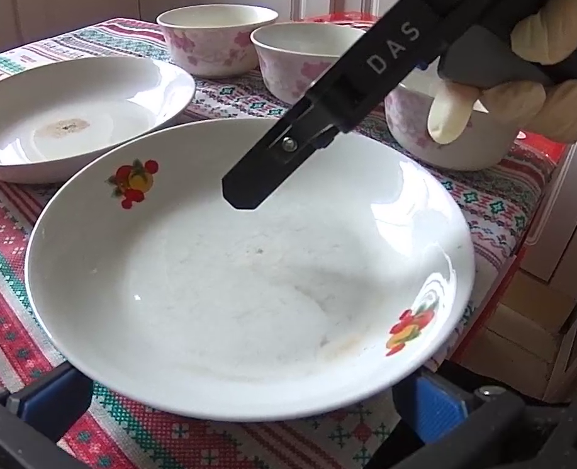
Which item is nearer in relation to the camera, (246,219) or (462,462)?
(462,462)

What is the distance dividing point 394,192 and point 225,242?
0.076 m

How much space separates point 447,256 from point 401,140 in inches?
5.85

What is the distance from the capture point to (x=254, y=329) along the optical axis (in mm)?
167

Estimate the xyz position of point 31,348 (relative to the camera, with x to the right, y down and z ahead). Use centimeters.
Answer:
(-10.4, 4.6, 16.7)

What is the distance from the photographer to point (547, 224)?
2.671 ft

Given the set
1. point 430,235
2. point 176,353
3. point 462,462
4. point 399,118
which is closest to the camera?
point 462,462

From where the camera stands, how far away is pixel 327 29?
388 millimetres

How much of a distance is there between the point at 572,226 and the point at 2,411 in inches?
36.41

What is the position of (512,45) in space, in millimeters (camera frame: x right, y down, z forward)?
(97, -81, 173)

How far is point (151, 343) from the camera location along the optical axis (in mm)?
159

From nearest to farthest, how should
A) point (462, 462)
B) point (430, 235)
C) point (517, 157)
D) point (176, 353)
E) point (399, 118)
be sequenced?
point (462, 462) < point (176, 353) < point (430, 235) < point (399, 118) < point (517, 157)

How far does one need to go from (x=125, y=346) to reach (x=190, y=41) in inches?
11.56

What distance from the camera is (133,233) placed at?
19.8 centimetres

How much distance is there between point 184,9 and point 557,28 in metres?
0.366

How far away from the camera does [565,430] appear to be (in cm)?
7.3

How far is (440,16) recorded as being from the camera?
0.432ft

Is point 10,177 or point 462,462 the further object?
point 10,177

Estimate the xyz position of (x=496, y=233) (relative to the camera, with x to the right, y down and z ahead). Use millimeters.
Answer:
(117, -1, 245)

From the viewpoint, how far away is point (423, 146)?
0.927ft

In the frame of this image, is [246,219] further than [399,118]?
No

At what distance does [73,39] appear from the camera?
0.520 metres

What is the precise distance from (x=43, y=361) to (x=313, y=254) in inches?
4.70
